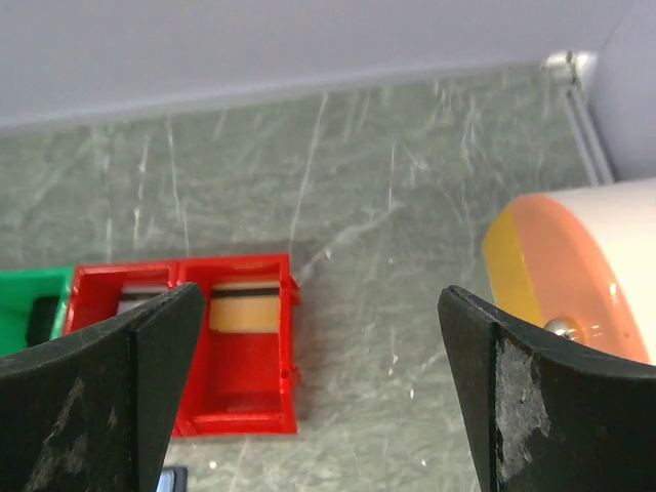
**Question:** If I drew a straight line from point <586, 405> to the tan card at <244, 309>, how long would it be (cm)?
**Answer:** about 43.8 cm

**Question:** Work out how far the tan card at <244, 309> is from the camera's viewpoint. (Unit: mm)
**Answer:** about 475 mm

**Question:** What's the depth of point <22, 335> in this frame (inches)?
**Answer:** about 19.3 in

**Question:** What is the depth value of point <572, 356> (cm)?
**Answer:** about 7.9 cm

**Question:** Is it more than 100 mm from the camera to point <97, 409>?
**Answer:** no

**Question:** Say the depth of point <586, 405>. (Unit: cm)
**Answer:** about 6.6 cm

